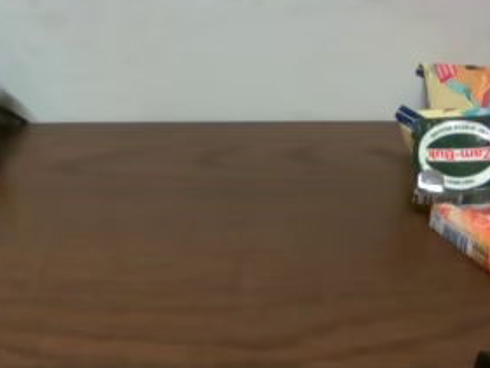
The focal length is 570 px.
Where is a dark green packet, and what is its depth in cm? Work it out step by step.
Pixel: (461, 161)
Edge pixels: (462, 117), (462, 203)
Apparent size = 203 - 117 = 86 px
True size ≈ 6.6 cm
Depth = focal length * true size / apparent size = 570 * 6.6 / 86 = 43.7 cm
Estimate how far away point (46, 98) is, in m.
0.609
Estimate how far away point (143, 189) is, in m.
0.498
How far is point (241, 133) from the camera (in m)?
0.595
